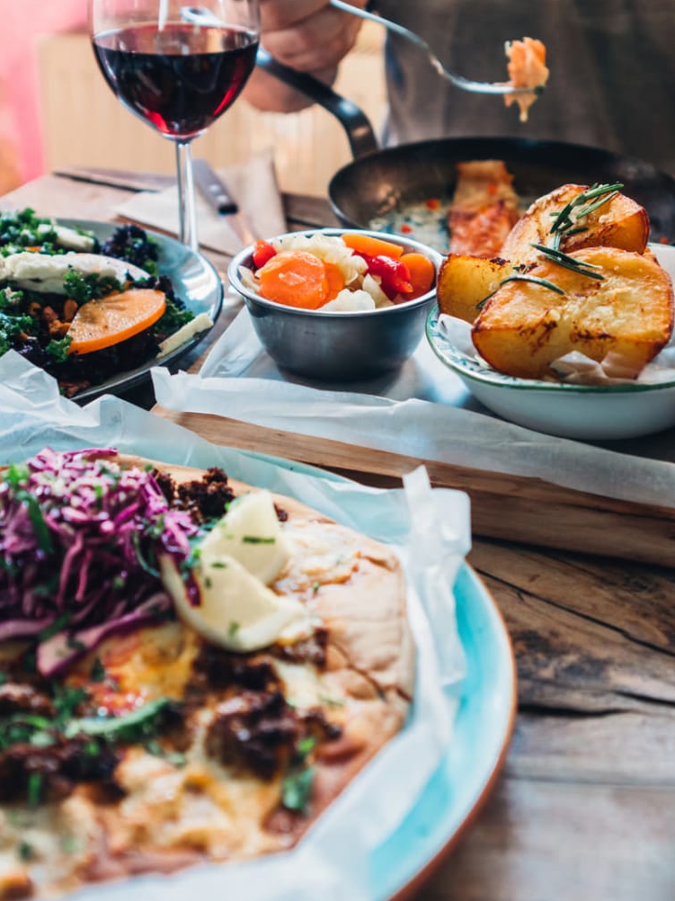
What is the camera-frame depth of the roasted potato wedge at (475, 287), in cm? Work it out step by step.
Opposite edges: (439, 272), (512, 272)
True span parallel to the image plane ≈ 3.5 cm
Span in pixels = 512 - 439 = 73 px
Focal length ≈ 1330 px
Depth = focal length * true span / span in pixels = 1330 * 3.5 / 73 = 63.8 cm
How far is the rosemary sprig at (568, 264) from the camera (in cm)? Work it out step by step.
Opposite edges: (530, 245), (604, 277)
True span parallel to the image plane ≈ 3.6 cm
Span in pixels = sqrt((604 - 530)^2 + (277 - 245)^2) = 81 px
Depth = focal length * true span / span in pixels = 1330 * 3.6 / 81 = 59.1 cm
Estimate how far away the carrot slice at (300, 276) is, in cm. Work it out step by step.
Opposite edges: (257, 279), (342, 279)
True span parallel to the image plane ≈ 4.2 cm
Span in pixels = 342 - 257 = 85 px
Depth = focal length * true span / span in pixels = 1330 * 4.2 / 85 = 65.7 cm
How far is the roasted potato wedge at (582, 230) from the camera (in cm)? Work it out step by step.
Opposite edges: (503, 245), (649, 230)
True span parallel to the image plane ≈ 7.1 cm
Span in pixels = sqrt((649 - 503)^2 + (245 - 230)^2) = 147 px
Depth = focal length * true span / span in pixels = 1330 * 7.1 / 147 = 64.2 cm
